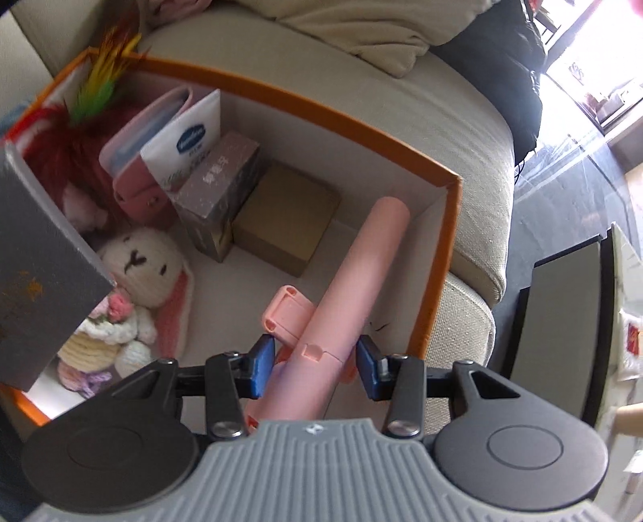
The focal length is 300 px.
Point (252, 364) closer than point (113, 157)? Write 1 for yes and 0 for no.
1
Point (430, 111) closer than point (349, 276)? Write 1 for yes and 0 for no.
0
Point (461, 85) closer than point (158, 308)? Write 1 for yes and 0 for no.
0
